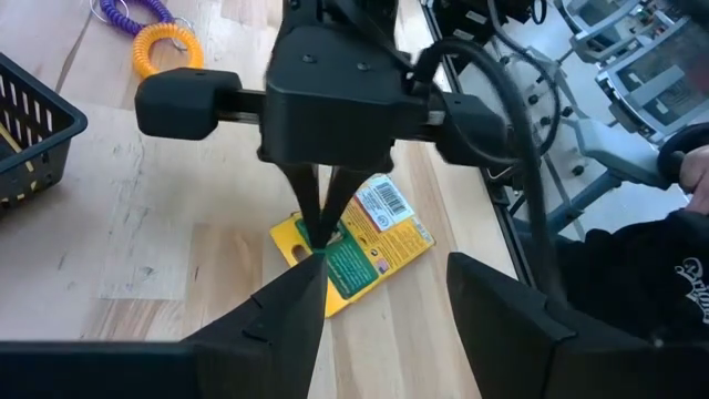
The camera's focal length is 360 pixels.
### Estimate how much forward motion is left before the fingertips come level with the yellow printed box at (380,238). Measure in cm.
15.0 centimeters

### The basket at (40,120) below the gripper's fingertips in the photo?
no

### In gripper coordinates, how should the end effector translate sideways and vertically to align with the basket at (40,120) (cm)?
17.0 centimeters to the left / 3.4 centimeters up

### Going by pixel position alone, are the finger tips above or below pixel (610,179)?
below

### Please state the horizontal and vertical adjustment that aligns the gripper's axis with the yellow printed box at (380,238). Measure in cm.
0.7 centimeters to the right / 6.3 centimeters down

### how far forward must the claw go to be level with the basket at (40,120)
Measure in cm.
8.5 centimeters

